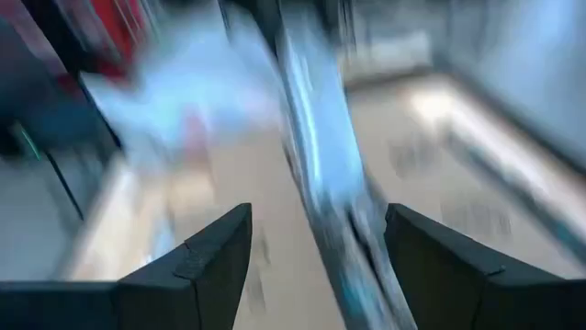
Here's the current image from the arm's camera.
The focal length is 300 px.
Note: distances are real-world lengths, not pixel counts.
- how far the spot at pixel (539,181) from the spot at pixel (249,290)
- 15.8 in.
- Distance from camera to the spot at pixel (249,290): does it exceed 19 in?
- Nope.
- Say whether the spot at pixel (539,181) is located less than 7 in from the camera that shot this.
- Nope.
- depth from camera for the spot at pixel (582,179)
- 15.2 in.
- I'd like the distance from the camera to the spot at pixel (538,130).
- 17.9 in.
